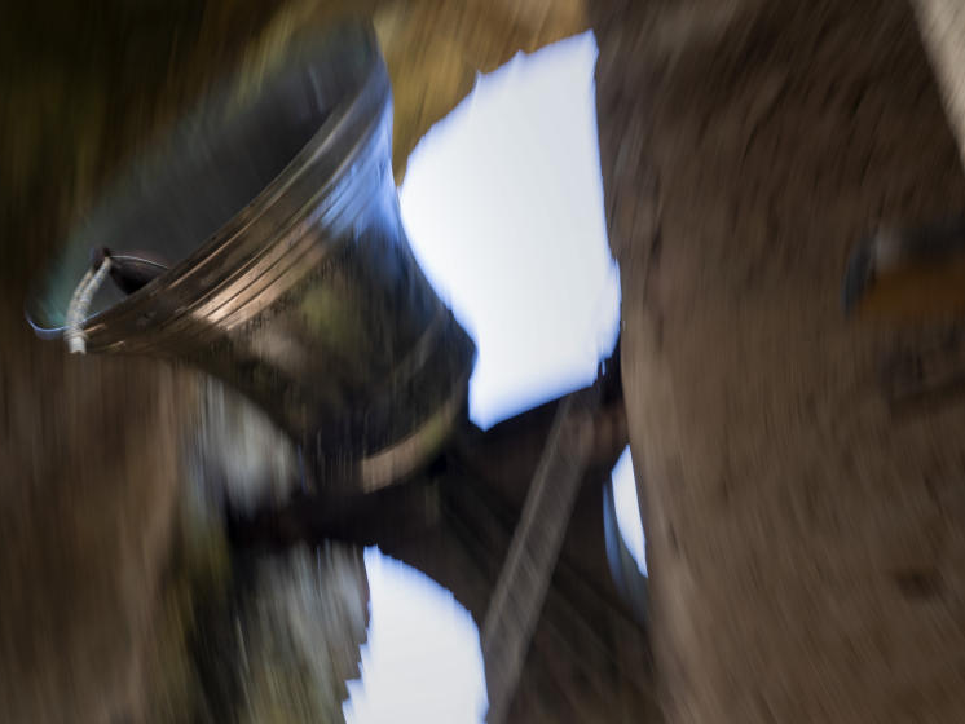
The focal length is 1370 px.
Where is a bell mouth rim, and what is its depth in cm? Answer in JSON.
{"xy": [260, 206], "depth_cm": 207.8}
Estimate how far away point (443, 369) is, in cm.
253.6
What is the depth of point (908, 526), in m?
1.564
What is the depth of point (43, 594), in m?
2.891
